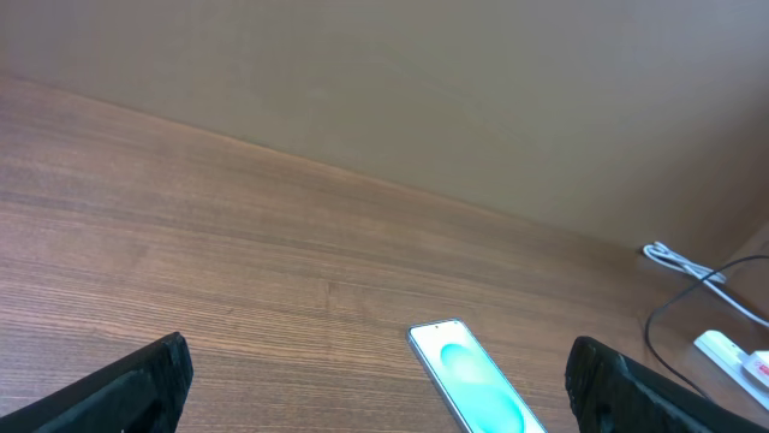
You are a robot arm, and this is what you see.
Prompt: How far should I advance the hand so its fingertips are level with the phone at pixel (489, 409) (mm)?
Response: 145 millimeters

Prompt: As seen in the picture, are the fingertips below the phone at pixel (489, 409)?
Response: no

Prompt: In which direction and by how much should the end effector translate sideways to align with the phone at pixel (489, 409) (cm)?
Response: 9 centimeters right

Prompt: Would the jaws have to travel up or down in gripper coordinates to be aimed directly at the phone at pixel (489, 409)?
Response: down

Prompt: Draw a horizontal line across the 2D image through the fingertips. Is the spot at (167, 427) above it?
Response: no

